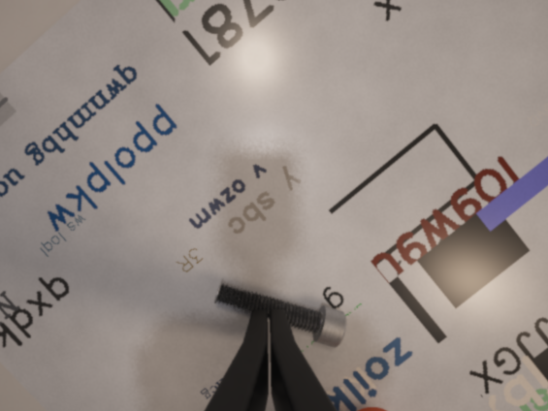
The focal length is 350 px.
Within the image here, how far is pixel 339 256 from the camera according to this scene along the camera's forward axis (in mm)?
155

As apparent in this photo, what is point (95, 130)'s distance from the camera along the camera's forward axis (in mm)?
147

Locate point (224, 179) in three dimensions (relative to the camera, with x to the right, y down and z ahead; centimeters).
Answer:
(-2.2, -1.1, 15.1)

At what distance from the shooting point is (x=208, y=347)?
0.509 ft

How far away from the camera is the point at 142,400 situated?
15.6cm

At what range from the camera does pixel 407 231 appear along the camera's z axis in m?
0.155

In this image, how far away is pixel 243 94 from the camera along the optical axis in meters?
0.149

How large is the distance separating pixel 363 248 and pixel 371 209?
0.018 m

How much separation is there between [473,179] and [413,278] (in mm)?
50

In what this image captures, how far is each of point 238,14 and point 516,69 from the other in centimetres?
12.0

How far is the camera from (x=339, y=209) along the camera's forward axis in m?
0.153

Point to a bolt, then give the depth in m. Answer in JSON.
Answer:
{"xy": [318, 323], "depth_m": 0.144}

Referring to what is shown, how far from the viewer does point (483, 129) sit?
0.503 ft

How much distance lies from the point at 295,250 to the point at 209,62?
0.088 metres

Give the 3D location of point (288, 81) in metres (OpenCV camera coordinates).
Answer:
(0.006, -0.052, 0.149)
